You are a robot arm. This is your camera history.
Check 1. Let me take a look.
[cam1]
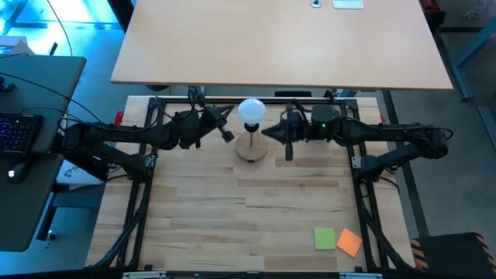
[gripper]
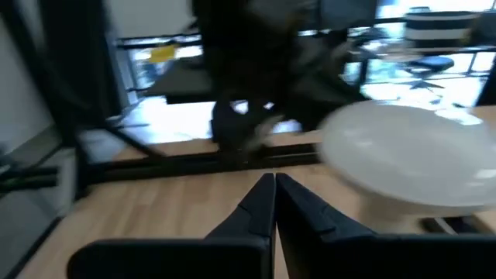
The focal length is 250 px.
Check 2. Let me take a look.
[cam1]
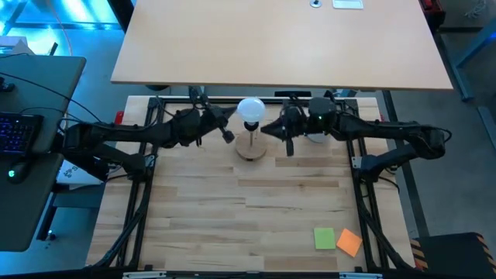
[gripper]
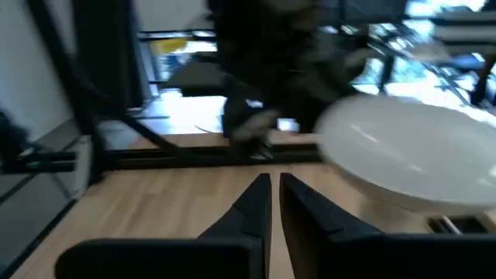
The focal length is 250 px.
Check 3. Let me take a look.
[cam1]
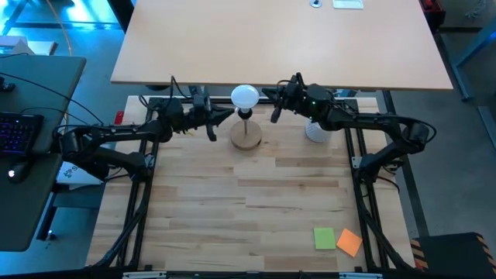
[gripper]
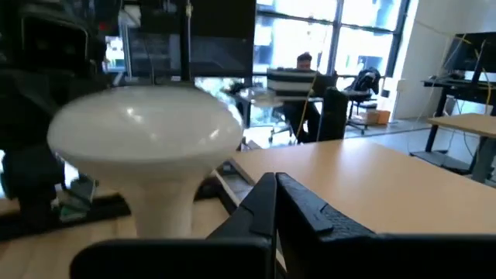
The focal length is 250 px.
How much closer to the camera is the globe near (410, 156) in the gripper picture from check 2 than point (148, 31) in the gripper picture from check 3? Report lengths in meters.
2.47 m
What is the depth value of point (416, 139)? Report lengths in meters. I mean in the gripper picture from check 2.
0.13 m
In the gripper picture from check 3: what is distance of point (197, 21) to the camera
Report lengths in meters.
2.80 m
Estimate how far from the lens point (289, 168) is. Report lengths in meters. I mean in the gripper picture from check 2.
0.63 m
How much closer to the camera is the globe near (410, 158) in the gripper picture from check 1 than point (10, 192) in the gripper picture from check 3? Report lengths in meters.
0.32 m
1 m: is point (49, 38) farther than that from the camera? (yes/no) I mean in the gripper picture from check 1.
yes
